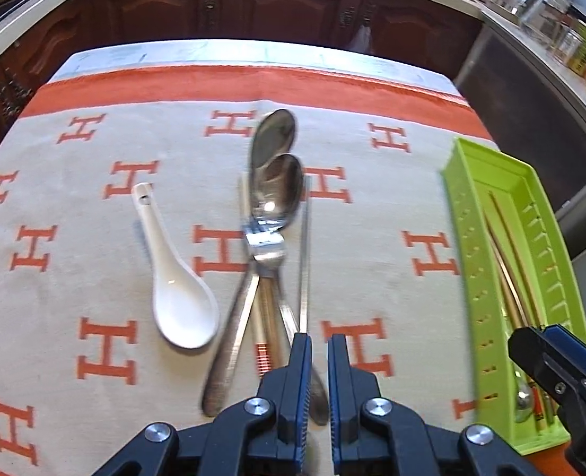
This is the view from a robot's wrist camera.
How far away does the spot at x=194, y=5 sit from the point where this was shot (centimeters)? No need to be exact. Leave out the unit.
66
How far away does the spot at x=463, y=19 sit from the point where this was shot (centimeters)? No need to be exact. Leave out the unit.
72
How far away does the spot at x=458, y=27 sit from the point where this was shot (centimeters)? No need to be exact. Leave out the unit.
75
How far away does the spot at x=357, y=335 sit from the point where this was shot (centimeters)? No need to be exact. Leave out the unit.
22
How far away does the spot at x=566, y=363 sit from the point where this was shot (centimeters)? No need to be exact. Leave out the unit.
10
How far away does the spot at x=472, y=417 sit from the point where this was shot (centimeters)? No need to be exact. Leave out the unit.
19
